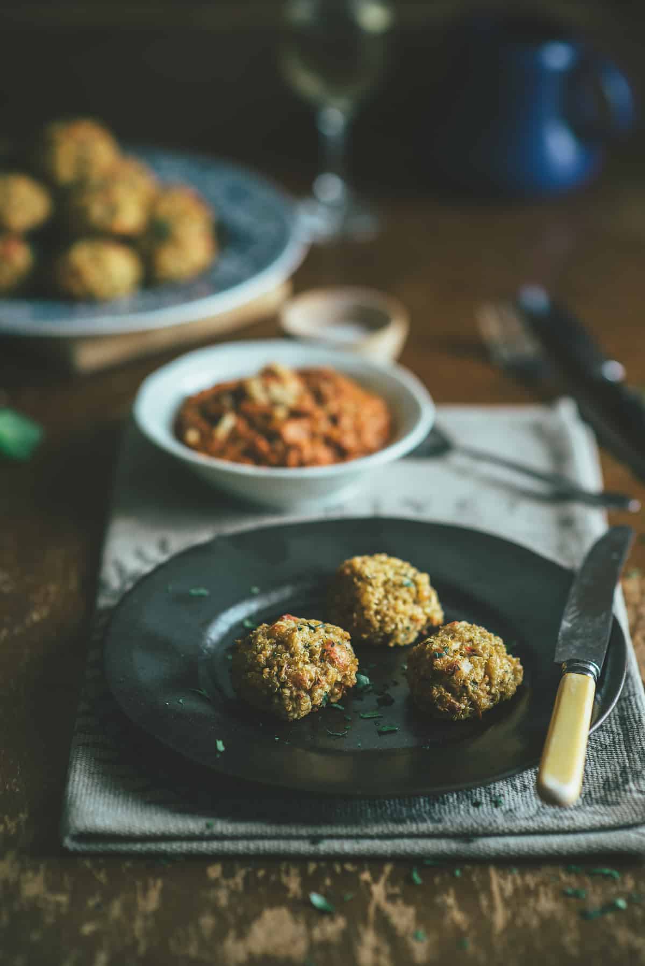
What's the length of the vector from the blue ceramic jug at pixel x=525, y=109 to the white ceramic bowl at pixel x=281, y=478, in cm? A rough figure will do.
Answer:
approximately 51cm
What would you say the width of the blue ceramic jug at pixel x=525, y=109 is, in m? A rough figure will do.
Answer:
approximately 0.15m
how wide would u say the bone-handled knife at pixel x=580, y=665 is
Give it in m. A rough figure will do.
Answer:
approximately 0.02m
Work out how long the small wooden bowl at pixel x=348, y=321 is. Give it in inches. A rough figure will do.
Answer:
approximately 3in
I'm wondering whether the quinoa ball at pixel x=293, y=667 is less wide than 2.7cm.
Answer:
no
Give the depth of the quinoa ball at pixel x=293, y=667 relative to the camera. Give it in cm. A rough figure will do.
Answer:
approximately 61cm
